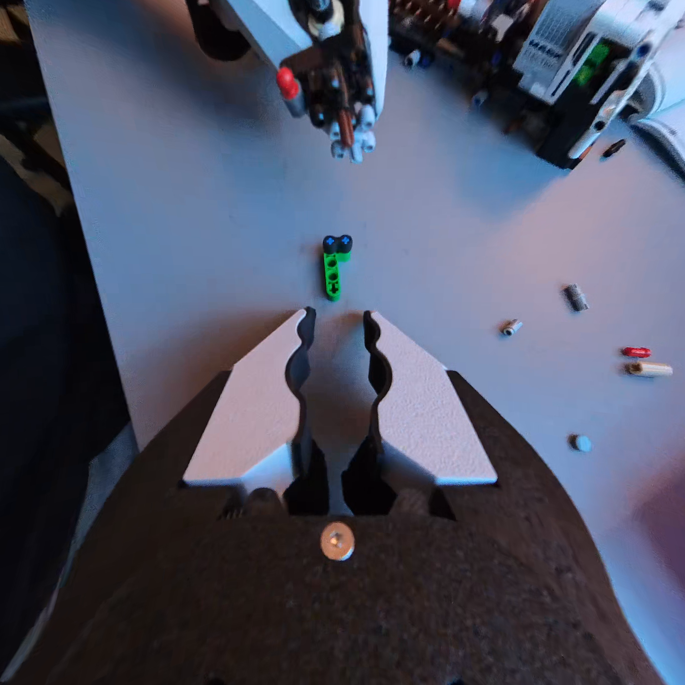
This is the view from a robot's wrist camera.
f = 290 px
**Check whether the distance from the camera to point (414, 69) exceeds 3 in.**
Yes

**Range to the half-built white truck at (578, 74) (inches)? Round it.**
6 in

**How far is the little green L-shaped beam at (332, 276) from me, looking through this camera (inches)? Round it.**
6 in

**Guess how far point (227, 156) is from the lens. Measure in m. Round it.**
0.18 m

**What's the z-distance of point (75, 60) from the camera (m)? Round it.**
0.20 m

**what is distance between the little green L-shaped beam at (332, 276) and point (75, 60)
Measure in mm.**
238 mm

